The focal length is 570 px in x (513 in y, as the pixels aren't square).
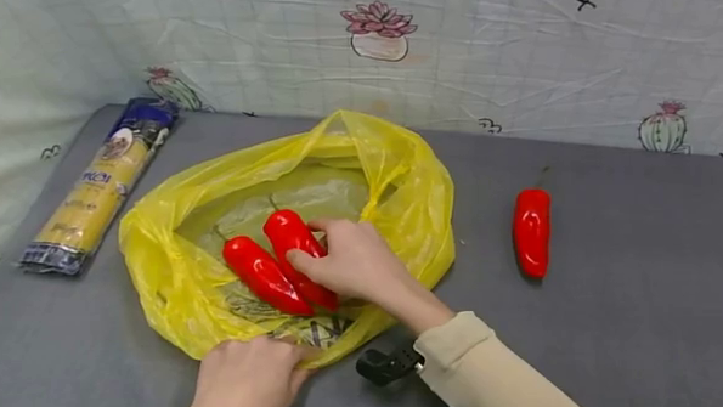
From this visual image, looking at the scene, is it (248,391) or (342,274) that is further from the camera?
(342,274)

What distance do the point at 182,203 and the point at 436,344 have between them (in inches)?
12.06

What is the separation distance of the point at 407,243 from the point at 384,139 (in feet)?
0.498

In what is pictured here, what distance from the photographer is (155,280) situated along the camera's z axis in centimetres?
57.2

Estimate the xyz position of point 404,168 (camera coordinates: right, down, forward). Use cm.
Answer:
(5.1, -4.6, 67.5)

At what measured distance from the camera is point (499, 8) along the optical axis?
604mm

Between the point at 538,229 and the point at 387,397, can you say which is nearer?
the point at 387,397

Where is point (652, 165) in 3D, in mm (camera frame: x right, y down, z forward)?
(386, -56, 737)

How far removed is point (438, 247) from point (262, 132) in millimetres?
342

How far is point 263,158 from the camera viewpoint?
2.243 feet

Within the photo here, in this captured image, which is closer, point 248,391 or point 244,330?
point 248,391

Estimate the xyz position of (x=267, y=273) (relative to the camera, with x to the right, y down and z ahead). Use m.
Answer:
(-0.096, 0.080, 0.593)

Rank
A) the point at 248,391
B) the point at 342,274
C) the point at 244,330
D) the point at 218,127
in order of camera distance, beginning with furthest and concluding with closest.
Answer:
the point at 218,127
the point at 244,330
the point at 342,274
the point at 248,391

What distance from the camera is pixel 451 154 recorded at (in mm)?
755

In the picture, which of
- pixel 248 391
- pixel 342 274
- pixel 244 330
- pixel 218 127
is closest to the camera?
pixel 248 391

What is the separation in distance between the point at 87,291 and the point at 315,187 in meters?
0.278

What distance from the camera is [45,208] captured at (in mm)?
749

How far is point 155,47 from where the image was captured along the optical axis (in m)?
0.713

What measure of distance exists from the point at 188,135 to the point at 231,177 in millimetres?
166

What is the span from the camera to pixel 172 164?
29.30 inches

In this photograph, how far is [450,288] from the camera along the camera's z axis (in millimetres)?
618

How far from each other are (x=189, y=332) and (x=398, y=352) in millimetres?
202

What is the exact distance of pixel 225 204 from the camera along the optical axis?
2.296 ft
